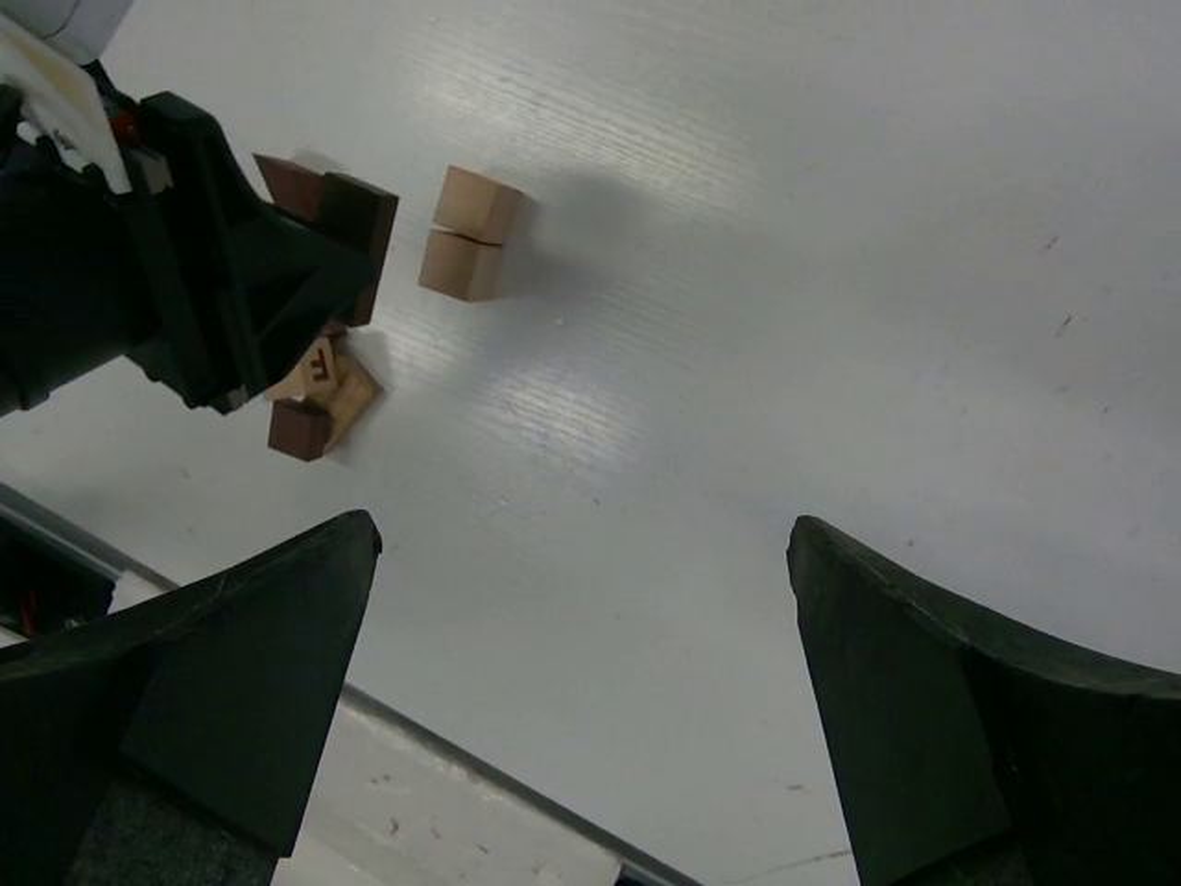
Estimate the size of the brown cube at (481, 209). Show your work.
True size ≈ 3.8 cm
Edge pixels: (441, 193), (511, 221)
Size in the image = √((511 - 441)² + (221 - 193)²) = 75 px
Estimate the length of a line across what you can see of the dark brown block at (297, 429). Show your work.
True size ≈ 3.5 cm
Edge pixels: (270, 426), (329, 433)
Size in the image = √((329 - 270)² + (433 - 426)²) = 59 px
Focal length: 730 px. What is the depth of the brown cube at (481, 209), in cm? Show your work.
Distance from the camera = focal length · true size / size in the image = 730 · 3.8 / 75 = 37.0 cm
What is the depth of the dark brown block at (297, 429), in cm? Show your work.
Distance from the camera = focal length · true size / size in the image = 730 · 3.5 / 59 = 43.3 cm
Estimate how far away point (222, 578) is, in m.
0.104
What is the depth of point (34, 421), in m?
0.519
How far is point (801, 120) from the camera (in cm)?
33.9
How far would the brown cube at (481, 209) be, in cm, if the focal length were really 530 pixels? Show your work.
Distance from the camera = focal length · true size / size in the image = 530 · 3.8 / 75 = 26.9 cm
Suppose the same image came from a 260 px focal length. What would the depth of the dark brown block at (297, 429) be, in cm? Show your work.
Distance from the camera = focal length · true size / size in the image = 260 · 3.5 / 59 = 15.4 cm
